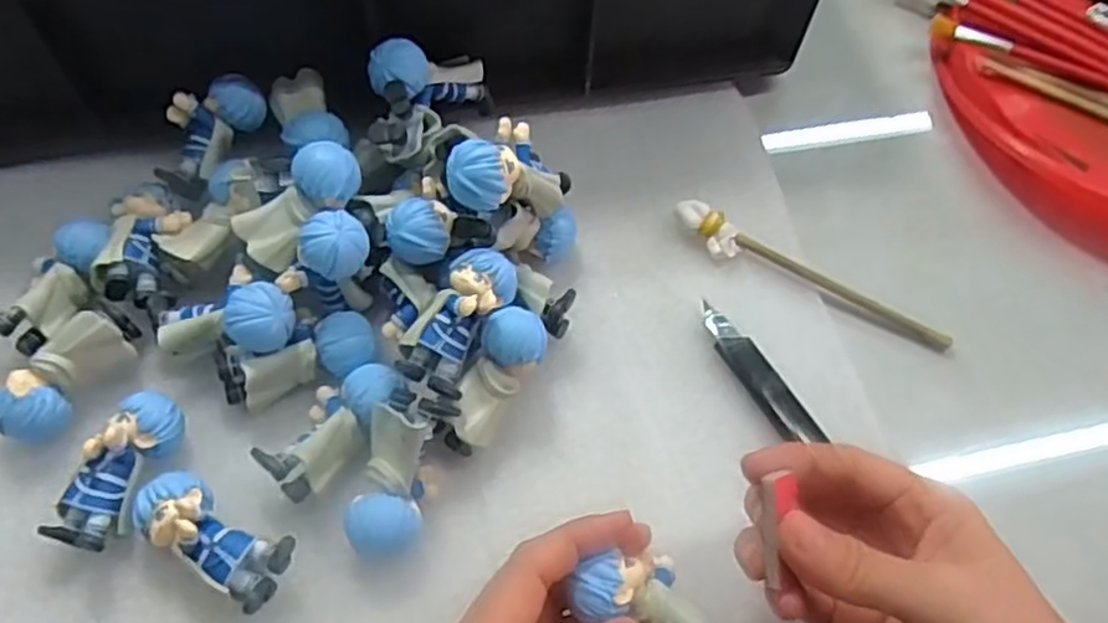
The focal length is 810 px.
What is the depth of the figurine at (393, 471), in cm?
31.5
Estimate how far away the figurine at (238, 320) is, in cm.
32.9
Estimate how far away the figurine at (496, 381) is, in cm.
33.1
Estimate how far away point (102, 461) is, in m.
0.299
